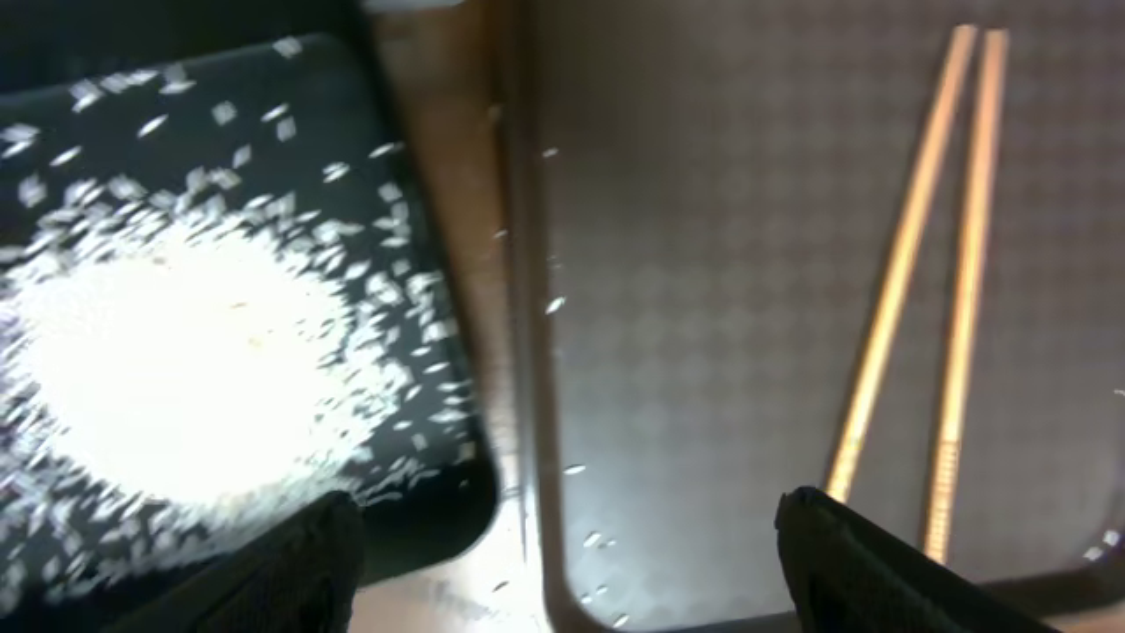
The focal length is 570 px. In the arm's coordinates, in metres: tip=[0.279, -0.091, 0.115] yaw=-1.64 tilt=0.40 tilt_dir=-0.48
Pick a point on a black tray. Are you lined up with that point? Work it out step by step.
Black tray: at (716, 122)
Going straight down, the gripper lands at: (509, 379)
Gap right in the picture ~ 0.077 m
Gap up in the picture ~ 0.098 m
Picture right, in the arm's axes = (cos(yaw), sin(yaw)) = (cos(-1.64), sin(-1.64)) = (-0.069, -0.998)
Picture up, in the arm's axes = (-sin(yaw), cos(yaw)) = (0.998, -0.069)
Move = gap right * picture right + gap up * picture up = 0.077 * (-0.069, -0.998) + 0.098 * (0.998, -0.069) = (0.092, -0.084) m
New position = tip + move = (0.279, -0.091) + (0.092, -0.084) = (0.371, -0.175) m
Distance to move = sqrt(0.092**2 + (-0.084)**2) = 0.125 m
Lined up (within 0.02 m)? 0.125 >= 0.02, so no
